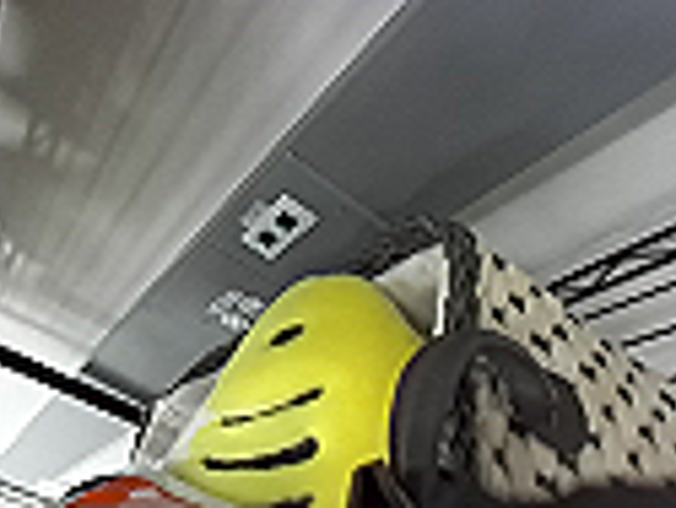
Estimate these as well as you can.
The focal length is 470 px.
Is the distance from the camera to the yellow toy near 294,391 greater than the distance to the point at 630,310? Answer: no
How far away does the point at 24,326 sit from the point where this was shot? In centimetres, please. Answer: ~70 cm
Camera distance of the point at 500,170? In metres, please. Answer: ~0.31 m
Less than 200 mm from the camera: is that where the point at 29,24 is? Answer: no
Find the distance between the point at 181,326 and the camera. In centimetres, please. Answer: ~52 cm
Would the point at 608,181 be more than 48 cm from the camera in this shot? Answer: no
